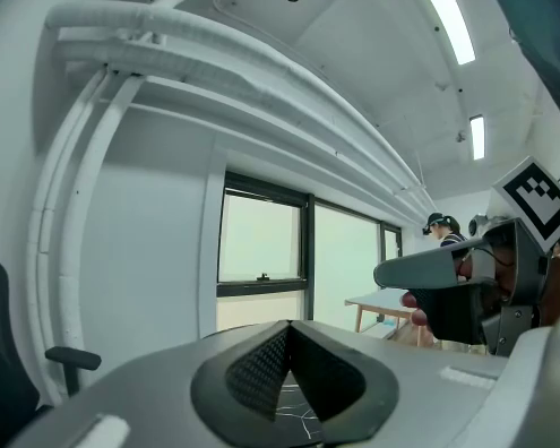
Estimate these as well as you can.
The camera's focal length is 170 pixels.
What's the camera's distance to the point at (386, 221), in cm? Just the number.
263.7
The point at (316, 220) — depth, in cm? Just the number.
181.0
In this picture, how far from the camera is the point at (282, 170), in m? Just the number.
1.287
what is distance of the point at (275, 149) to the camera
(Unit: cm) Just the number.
124.2
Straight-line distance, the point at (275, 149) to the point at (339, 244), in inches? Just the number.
52.4
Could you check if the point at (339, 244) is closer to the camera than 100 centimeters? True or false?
False.
